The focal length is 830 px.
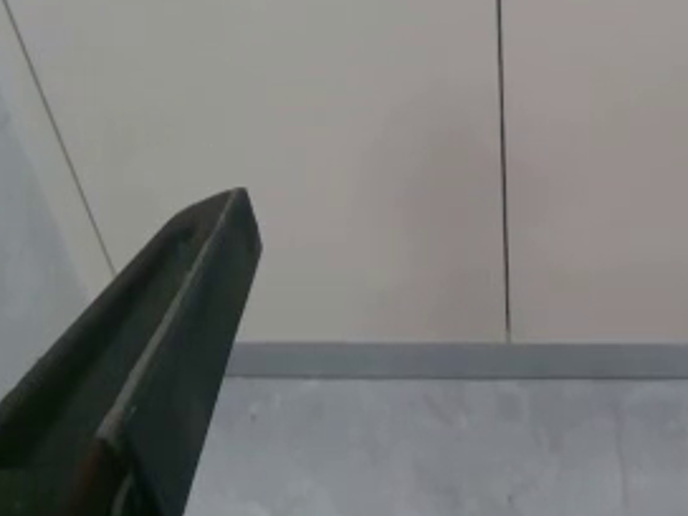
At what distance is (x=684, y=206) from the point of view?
0.764 metres

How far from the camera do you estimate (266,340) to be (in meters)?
0.964

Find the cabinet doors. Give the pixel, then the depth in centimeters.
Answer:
(484, 61), 70.6 centimeters

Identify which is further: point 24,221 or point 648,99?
point 24,221

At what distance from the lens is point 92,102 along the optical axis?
797 mm

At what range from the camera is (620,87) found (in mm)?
697

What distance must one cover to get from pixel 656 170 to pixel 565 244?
0.124 metres

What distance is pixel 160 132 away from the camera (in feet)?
2.645

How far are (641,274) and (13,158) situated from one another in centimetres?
61.9

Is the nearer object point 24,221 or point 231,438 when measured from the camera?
point 24,221

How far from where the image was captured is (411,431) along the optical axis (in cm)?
99.2

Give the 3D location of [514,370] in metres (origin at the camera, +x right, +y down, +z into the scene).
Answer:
(0.214, 0.140, 1.007)

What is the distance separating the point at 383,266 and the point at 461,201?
121mm

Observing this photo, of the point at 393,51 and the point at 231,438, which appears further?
the point at 231,438

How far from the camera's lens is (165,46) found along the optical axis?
75.0 centimetres

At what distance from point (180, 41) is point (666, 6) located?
41.6cm

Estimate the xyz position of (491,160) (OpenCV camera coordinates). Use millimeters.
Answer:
(141, -93, 769)

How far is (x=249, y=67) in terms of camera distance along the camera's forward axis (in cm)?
74.9
